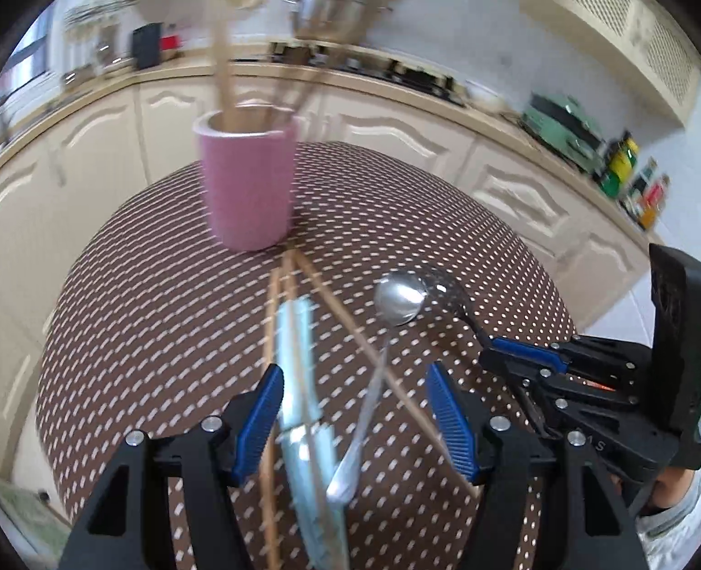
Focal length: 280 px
The pale mint-green knife at (x=302, y=357) is at a depth of 18 cm.
The matte pink cylindrical holder at (x=247, y=183) is at a depth of 19 cm.
The shiny steel spoon at (x=400, y=302) is at a depth of 22 cm.
The spot at (x=342, y=285) is at a depth of 24 cm.
The spot at (x=433, y=290) is at a depth of 25 cm.
The spot at (x=338, y=220) is at a depth of 29 cm.
Along the camera's viewing axis, the spot at (x=346, y=329) is 21 cm out.
In this image, the depth of the spot at (x=278, y=277) is roughly 23 cm.
